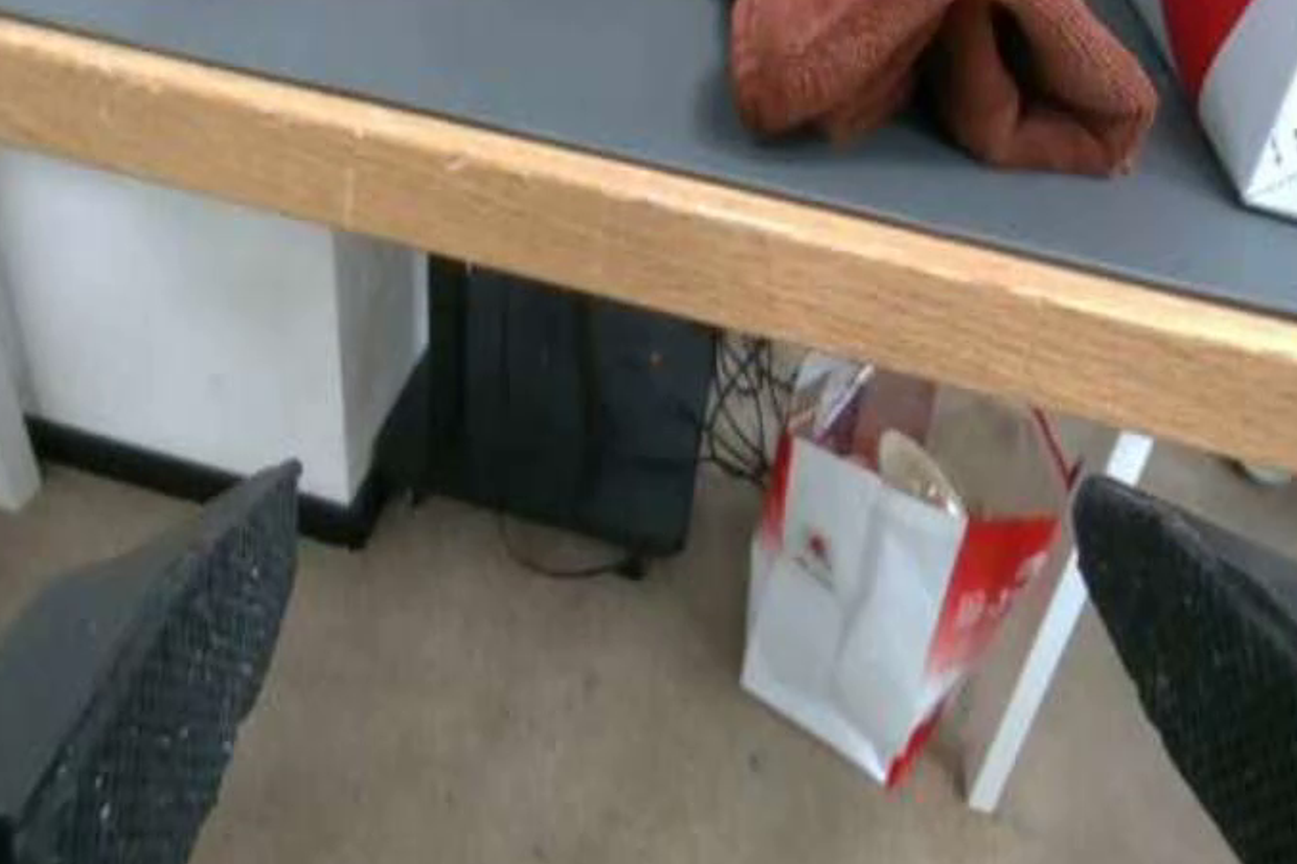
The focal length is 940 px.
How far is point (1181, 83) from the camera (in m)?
0.298
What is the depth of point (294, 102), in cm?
23.7
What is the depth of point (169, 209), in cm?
104.8
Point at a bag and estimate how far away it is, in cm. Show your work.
Position in the image: (918, 495)
Opposite edges: (753, 542), (1008, 610)
Span in the image = sqrt((1008 - 753)^2 + (610 - 542)^2) = 264 px
Physical span ≈ 26.3 cm
Depth = focal length * physical span / span in the image = 940 * 26.3 / 264 = 93.6 cm
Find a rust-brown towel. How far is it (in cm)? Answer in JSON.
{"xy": [981, 41], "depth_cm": 23.4}
